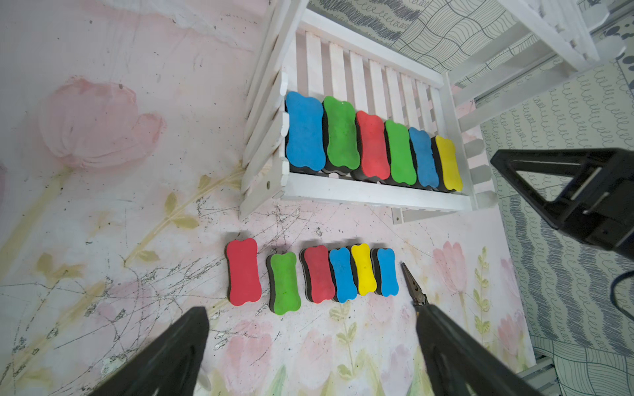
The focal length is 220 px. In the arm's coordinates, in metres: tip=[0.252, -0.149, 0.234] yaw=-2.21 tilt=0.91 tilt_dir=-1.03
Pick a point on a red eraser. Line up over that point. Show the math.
Red eraser: pixel (245, 287)
Going straight down, the gripper lands at: (239, 293)
Offset right in the image ≈ 0.006 m
Offset up in the image ≈ 0.006 m
Image right, in the arm's axes = (cos(yaw), sin(yaw)) = (cos(-2.21), sin(-2.21)) = (-0.597, -0.803)
Image up, in the arm's axes = (-sin(yaw), cos(yaw)) = (0.803, -0.597)
Move = offset right * image right + offset up * image up = 0.006 * (-0.597, -0.803) + 0.006 * (0.803, -0.597) = (0.001, -0.008) m
Goal = tip + move = (0.252, -0.149) + (0.001, -0.008) = (0.253, -0.157) m
Distance to move = sqrt(0.001^2 + (-0.008)^2) = 0.008 m
Lined up to begin with (within 0.02 m)? 0.008 < 0.02, so yes
